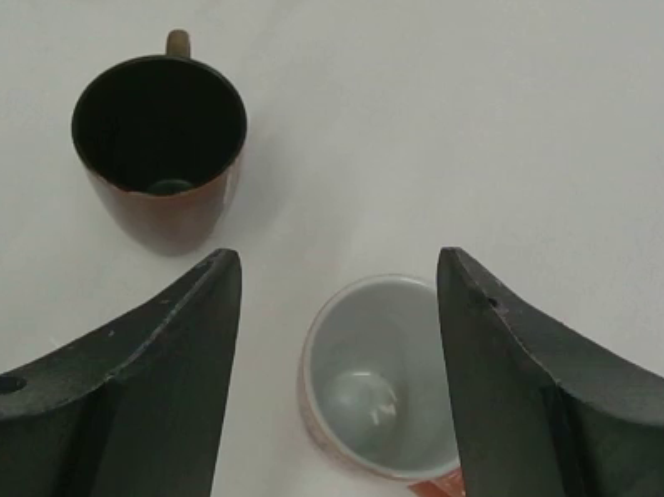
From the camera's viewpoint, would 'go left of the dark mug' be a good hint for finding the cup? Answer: No.
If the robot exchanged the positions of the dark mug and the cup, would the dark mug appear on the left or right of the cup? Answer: Right.
